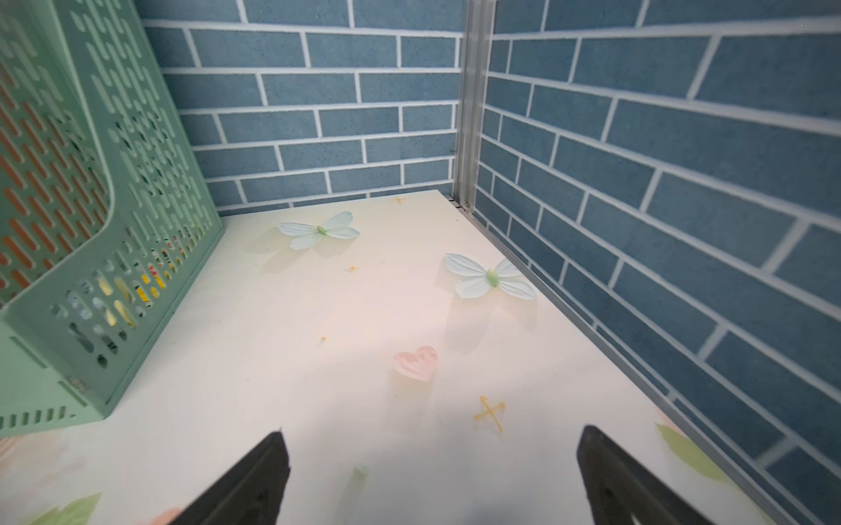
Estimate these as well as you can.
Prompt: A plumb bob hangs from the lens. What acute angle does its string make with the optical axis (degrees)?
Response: 56

